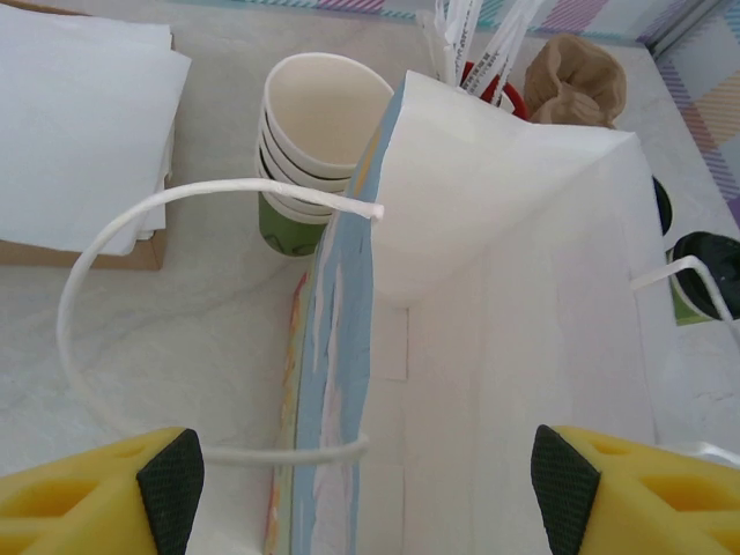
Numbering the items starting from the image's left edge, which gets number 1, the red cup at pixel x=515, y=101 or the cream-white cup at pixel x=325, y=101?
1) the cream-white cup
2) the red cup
1
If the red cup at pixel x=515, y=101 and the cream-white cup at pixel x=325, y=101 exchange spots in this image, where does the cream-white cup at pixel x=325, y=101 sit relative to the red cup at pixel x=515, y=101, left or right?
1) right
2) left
1
